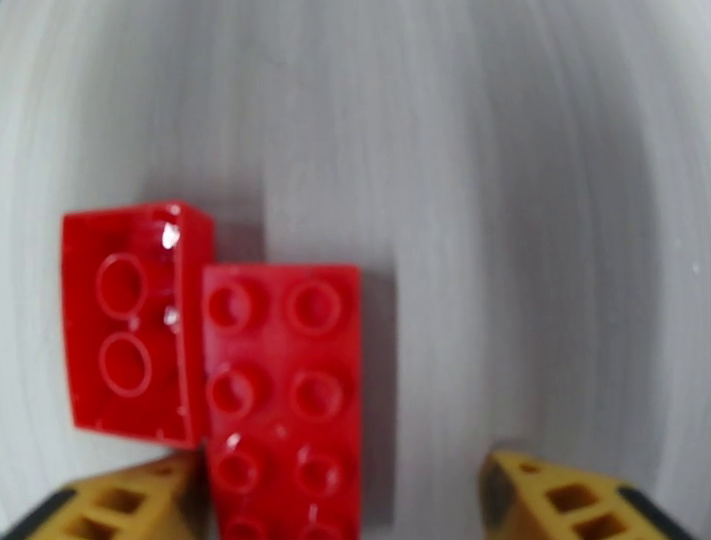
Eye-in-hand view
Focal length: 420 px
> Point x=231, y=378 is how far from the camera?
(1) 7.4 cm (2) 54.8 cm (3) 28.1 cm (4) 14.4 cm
(1)
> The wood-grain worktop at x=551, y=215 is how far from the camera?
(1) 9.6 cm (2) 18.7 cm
(1)
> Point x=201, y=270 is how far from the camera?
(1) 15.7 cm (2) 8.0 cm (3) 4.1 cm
(2)
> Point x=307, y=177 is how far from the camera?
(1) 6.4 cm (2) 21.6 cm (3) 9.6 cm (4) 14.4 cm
(3)
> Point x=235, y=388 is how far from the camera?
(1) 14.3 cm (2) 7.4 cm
(2)
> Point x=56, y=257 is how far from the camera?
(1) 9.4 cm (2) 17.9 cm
(1)
